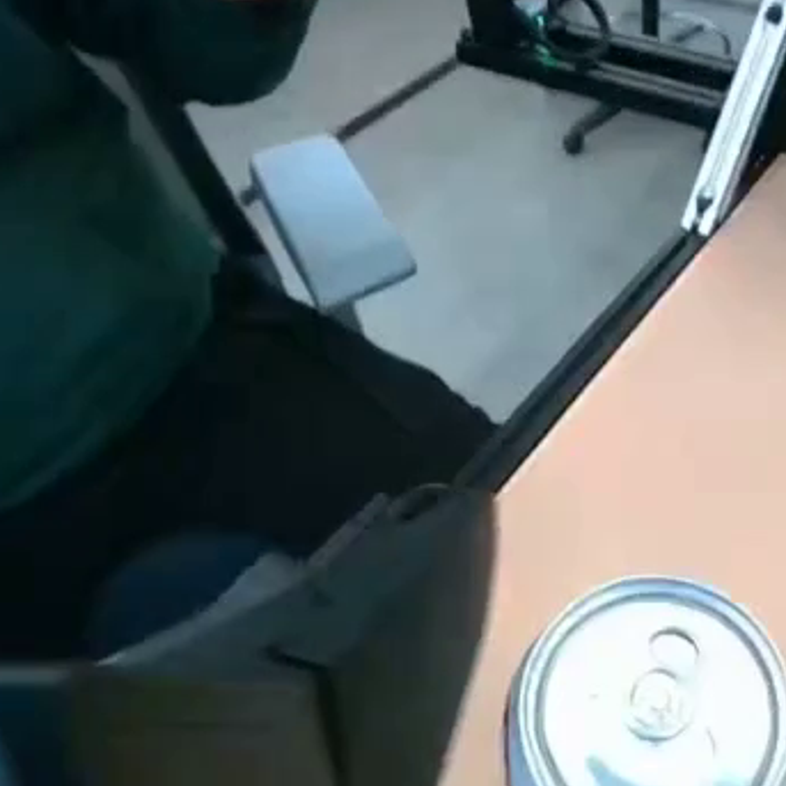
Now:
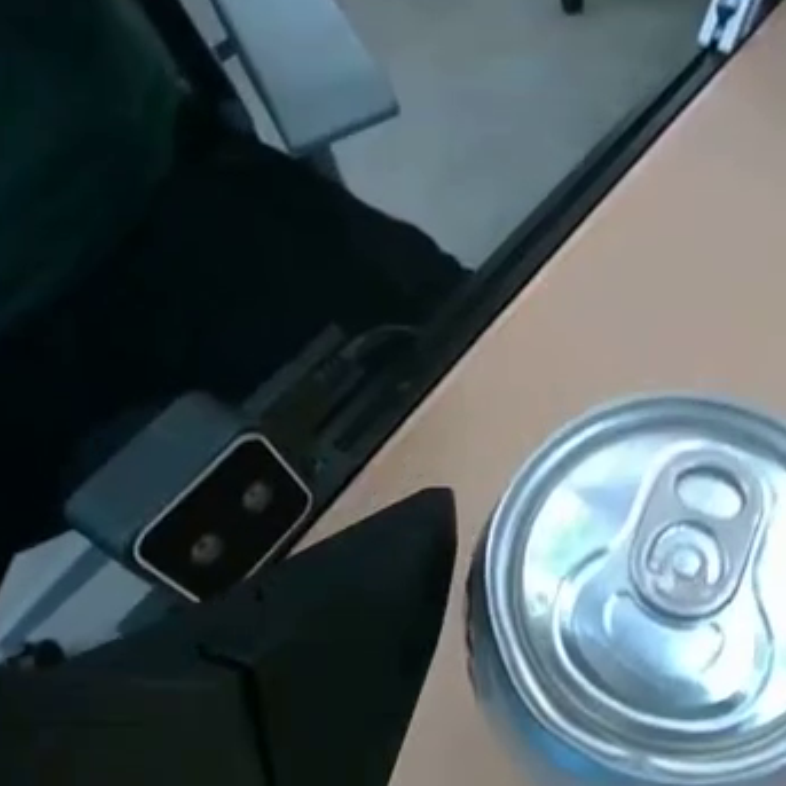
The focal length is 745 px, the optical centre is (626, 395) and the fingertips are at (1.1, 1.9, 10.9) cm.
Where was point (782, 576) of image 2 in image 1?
[722, 705]
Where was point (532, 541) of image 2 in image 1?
[551, 687]
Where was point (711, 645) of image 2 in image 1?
[674, 758]
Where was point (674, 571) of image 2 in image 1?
[649, 706]
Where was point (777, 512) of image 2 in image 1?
[720, 660]
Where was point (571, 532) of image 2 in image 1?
[577, 680]
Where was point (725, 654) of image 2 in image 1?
[684, 764]
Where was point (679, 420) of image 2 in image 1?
[653, 594]
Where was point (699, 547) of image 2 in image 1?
[666, 688]
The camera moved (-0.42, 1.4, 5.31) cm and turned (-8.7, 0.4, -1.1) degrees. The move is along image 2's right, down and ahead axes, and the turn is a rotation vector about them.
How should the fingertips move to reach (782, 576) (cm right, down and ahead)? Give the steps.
Match in image 1: (722, 705)
Lens distortion: small
Corrected for the turn = (722, 705) rotated by (8.7, -0.4, 1.1) degrees = (708, 581)
Disparity in x = 708 - 782 = -74 px
Pixels from centre = 708 - 626 = 82 px
Depth = (focal length × move right - pixels from centre × move ahead) / disparity = (745 × (-0.42) - 82 × 5.31) / (-74) = (-312.9 - 435.42) / (-74) = -748.32 / (-74) = 10.1 cm
Right of the camera = (x - centre x) × depth / focal length = (782 - 626) × 10.1 / 745 = 2.1 cm
Down from the camera = (y - centre y) × depth / focal length = (576 - 395) × 10.1 / 745 = 2.5 cm
From the fingertips = (right, down, depth) - fingertips = (2.1, 2.5, 10.1) - (1.1, 1.9, 10.9) = (1.0, 0.6, -0.8) cm
Between the fingers? yes
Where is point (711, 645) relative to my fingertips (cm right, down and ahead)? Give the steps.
Match in image 1: (674, 758)
Lens distortion: small
Corrected for the turn = (674, 758) rotated by (8.7, -0.4, 1.1) degrees = (661, 627)
Disparity in x = 661 - 711 = -50 px
Pixels from centre = 661 - 626 = 35 px
Depth = (focal length × move right - pixels from centre × move ahead) / disparity = (745 × (-0.42) - 35 × 5.31) / (-50) = (-312.9 - 185.85) / (-50) = -498.75 / (-50) = 10.0 cm
Right of the camera = (x - centre x) × depth / focal length = (711 - 626) × 10.0 / 745 = 1.1 cm
Down from the camera = (y - centre y) × depth / focal length = (645 - 395) × 10.0 / 745 = 3.4 cm
From the fingertips = (right, down, depth) - fingertips = (1.1, 3.4, 10.0) - (1.1, 1.9, 10.9) = (0.0, 1.5, -0.9) cm
Between the fingers? maybe
